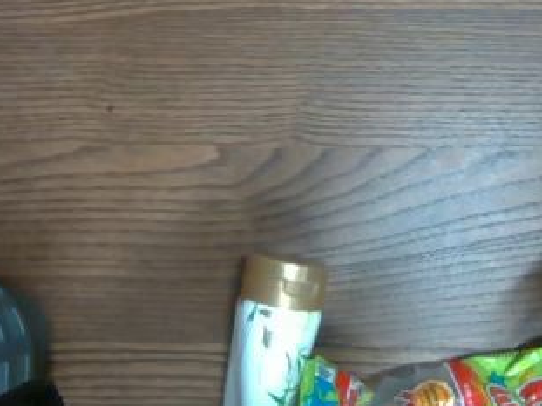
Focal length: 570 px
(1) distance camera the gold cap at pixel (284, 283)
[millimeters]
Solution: ~302 mm
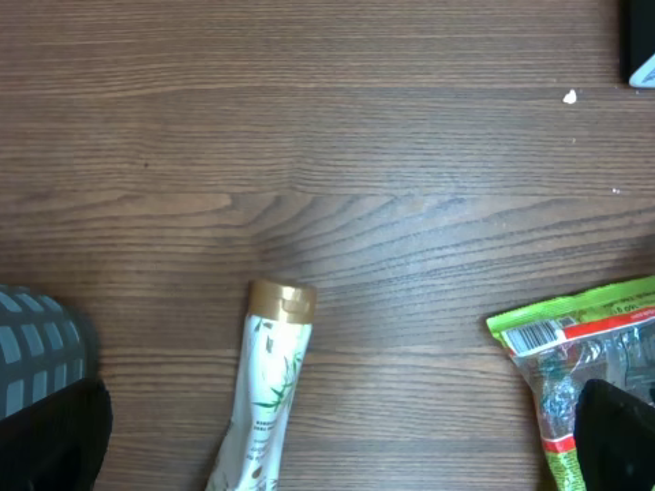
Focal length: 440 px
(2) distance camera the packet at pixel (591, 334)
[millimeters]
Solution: ~332 mm
